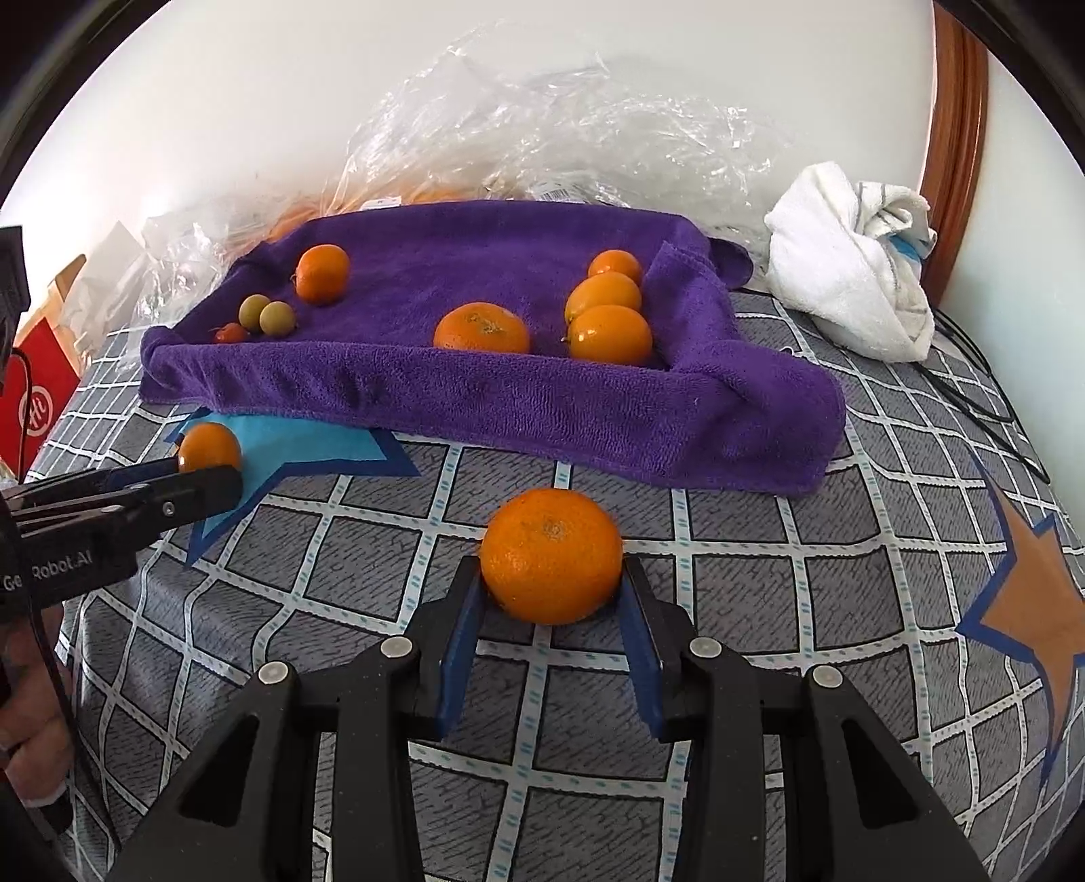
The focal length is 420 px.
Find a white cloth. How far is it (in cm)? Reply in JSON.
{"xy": [841, 240], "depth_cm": 18.1}
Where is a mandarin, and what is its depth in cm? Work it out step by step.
Position in the image: (551, 549)
Edges: (479, 556), (621, 556)
Span in the image = 621 - 479 = 142 px
Real span: about 3.8 cm
Depth = focal length * real span / span in the image = 420 * 3.8 / 142 = 11.2 cm
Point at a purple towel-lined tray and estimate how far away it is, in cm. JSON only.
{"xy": [740, 414], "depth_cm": 13.1}
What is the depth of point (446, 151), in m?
0.32
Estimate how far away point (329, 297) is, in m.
0.23
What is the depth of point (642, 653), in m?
0.08
